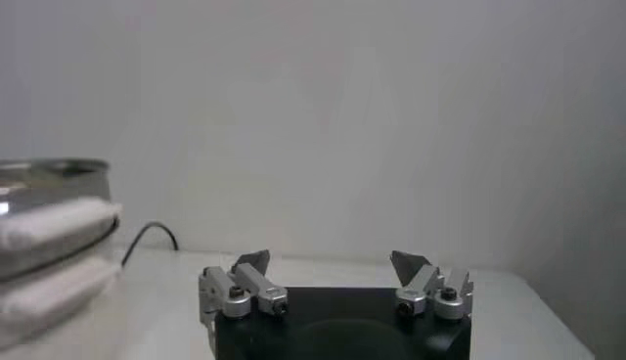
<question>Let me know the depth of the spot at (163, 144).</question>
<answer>Depth: 64.3 centimetres.</answer>
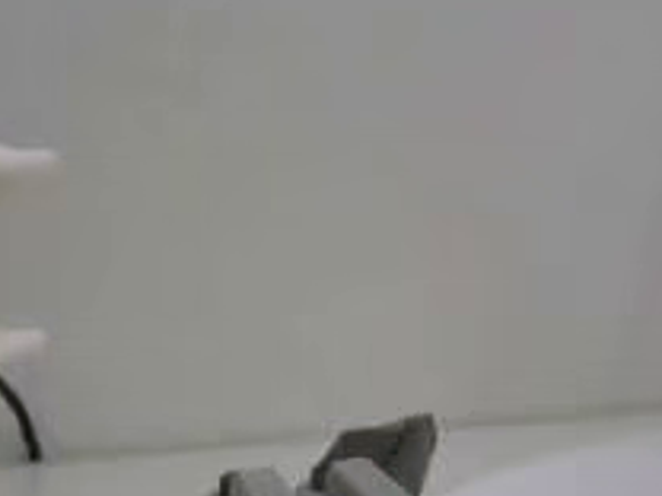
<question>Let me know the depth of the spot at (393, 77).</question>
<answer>Depth: 68.2 centimetres.</answer>
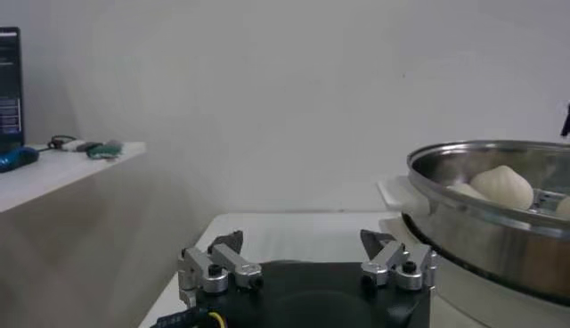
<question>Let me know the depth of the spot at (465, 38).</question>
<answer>Depth: 60.0 centimetres.</answer>
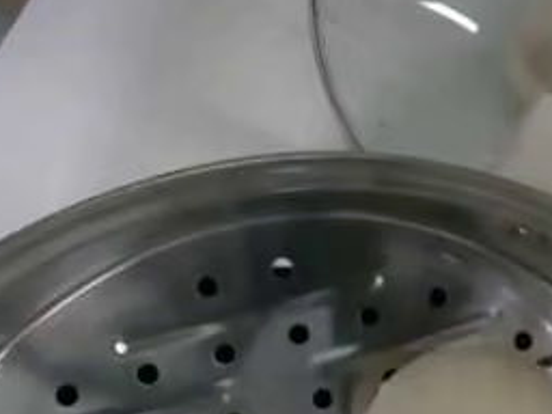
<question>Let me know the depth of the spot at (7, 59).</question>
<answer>Depth: 41.8 centimetres.</answer>
